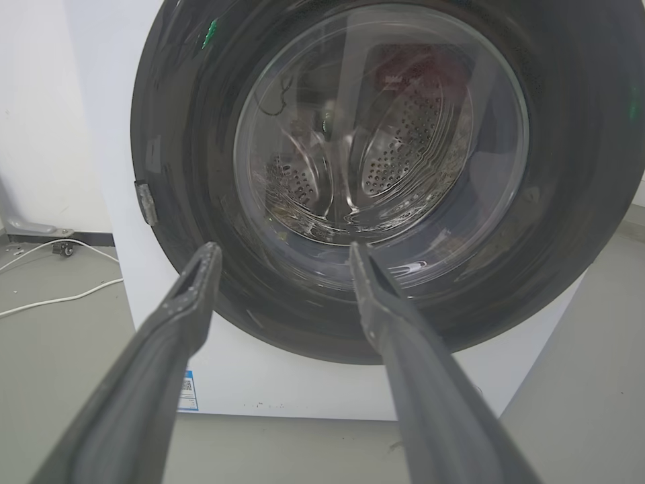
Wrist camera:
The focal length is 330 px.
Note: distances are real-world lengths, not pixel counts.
Going straight from the point at (x=448, y=207) to the point at (x=549, y=285) covers 14.0 cm.
Measured in 3D, the distance from the point at (x=347, y=171) to the point at (x=482, y=259) is 18.7 cm.
The estimated depth of the point at (x=248, y=301) from the camera is 39.9 cm.
